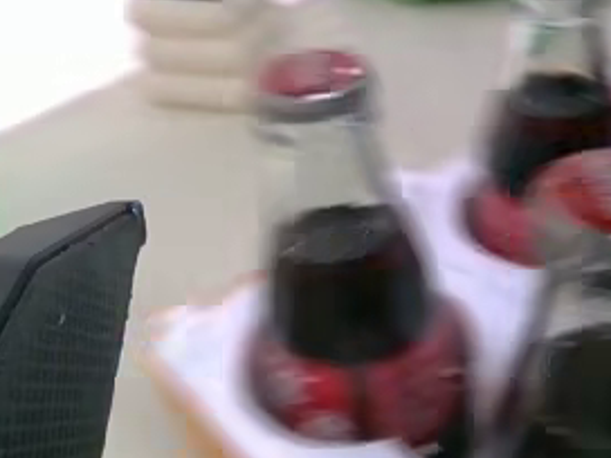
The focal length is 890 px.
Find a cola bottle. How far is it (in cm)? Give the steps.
Location: (358, 358)
Opposite edges: (359, 57), (359, 441)
Apparent size = 441 - 57 = 384 px
Actual size ≈ 9.7 cm
Depth = focal length × actual size / apparent size = 890 × 9.7 / 384 = 22.5 cm
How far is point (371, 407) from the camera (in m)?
0.23
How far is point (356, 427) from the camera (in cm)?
22.6
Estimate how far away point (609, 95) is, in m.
0.28
